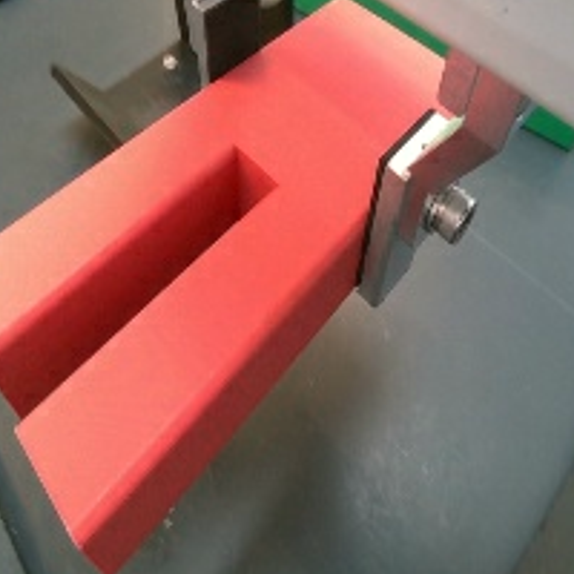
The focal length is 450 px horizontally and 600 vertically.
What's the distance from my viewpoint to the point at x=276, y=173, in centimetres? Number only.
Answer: 13.1
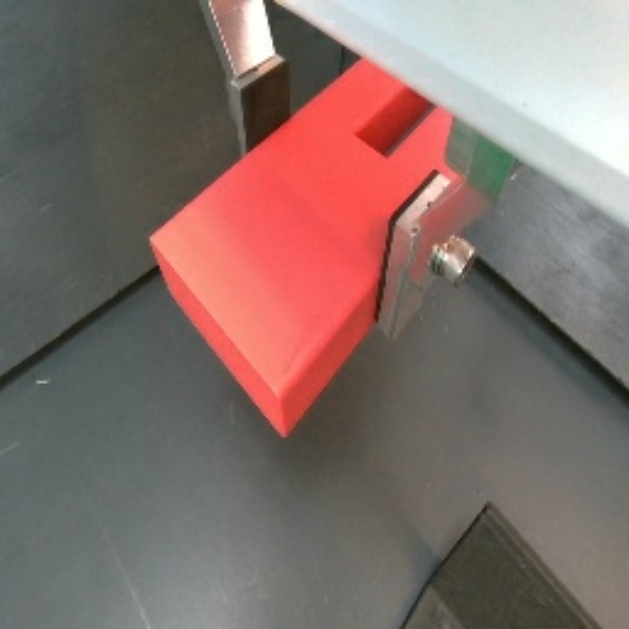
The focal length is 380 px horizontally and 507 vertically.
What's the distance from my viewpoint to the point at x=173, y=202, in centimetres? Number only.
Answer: 24.9
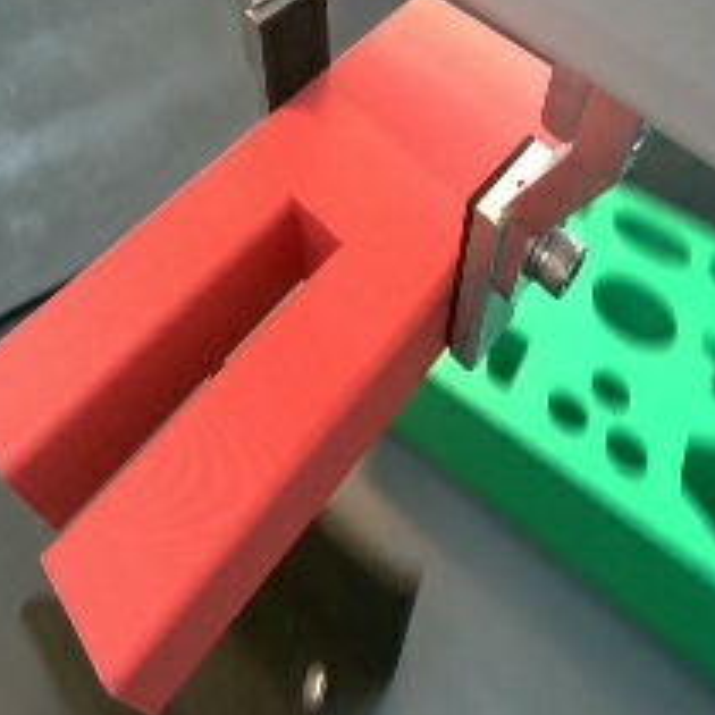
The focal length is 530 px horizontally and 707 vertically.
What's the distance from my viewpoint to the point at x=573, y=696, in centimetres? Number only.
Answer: 25.5
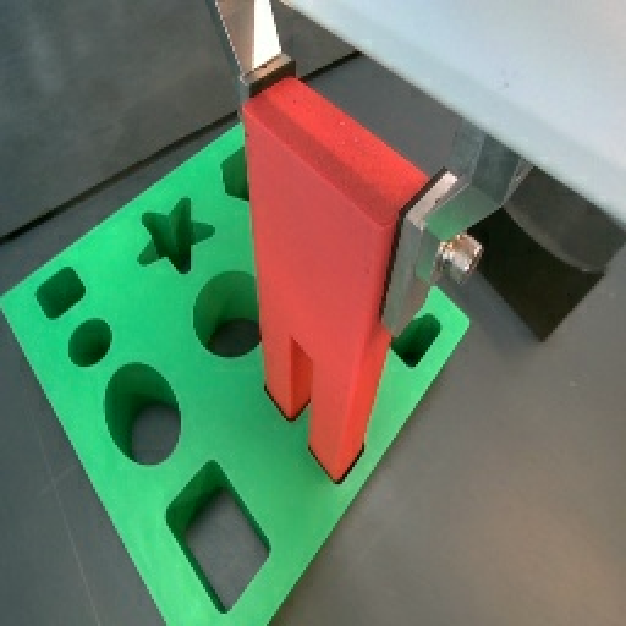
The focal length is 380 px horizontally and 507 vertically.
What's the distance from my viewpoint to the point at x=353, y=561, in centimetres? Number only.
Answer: 24.8
